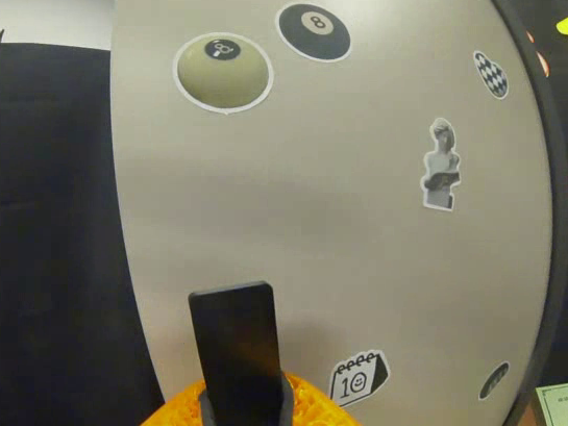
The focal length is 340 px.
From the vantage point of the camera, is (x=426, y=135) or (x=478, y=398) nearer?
(x=426, y=135)

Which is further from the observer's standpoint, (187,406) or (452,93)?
(452,93)

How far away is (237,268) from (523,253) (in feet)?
0.896

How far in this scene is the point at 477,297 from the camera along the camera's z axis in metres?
0.226

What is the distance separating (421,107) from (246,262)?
0.528 ft

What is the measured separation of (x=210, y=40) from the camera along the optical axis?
0.144 metres

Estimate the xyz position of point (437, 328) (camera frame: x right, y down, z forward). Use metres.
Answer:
(0.112, 0.090, 0.206)

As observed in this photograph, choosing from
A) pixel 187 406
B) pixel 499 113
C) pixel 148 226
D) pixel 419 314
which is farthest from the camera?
pixel 499 113

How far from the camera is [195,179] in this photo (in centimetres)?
14.2

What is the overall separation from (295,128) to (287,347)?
4.96 inches

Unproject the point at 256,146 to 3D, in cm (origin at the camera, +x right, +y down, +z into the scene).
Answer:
(-1.2, -3.6, 15.3)

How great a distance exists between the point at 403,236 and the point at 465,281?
3.20 inches

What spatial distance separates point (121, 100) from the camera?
12.9 cm

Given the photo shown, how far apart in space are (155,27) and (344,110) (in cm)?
11.1

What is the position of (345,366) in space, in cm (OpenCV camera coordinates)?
(3.7, 9.9, 17.1)

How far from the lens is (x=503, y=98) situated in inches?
9.71

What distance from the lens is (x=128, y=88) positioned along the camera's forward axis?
0.428 ft

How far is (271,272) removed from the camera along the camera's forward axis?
0.155 meters

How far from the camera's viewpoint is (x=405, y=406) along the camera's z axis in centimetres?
20.0

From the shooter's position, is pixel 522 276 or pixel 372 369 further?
pixel 522 276

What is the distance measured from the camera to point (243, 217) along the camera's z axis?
0.151 m

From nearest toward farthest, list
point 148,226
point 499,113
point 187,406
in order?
point 187,406 < point 148,226 < point 499,113

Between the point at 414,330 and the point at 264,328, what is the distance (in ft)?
0.428
